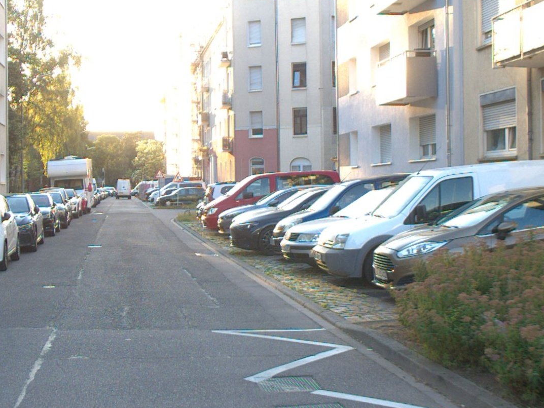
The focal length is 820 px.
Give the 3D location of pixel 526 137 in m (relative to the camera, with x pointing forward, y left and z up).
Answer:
(20.32, -6.15, 1.55)

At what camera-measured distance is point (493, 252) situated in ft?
30.1

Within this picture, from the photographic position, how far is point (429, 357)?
746cm

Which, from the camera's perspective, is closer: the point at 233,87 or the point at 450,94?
the point at 450,94

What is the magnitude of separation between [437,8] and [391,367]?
60.5 feet

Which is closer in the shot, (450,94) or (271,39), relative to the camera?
(450,94)

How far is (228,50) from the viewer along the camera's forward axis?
6966cm

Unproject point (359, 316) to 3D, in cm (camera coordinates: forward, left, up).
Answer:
(1025, -107, -132)

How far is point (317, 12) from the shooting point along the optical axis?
209ft

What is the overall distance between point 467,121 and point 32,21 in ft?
144

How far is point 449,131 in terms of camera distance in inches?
922

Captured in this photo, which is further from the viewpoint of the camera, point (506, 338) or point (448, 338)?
point (448, 338)

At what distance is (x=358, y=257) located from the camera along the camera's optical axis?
1270 cm

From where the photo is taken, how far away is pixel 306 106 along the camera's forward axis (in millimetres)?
64225

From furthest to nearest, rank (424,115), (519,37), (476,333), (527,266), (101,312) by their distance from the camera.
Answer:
(424,115) > (519,37) > (101,312) > (527,266) > (476,333)

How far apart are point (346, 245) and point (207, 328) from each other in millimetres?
3784

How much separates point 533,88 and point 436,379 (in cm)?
1403

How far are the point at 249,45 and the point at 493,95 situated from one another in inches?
1815

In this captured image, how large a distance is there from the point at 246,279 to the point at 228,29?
2218 inches

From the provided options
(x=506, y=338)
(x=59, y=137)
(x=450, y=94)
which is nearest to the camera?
(x=506, y=338)

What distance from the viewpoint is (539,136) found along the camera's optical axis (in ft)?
62.6

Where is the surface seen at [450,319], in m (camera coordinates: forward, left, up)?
(6.96, -1.48, -0.91)

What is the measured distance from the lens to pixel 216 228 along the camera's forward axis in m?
26.6
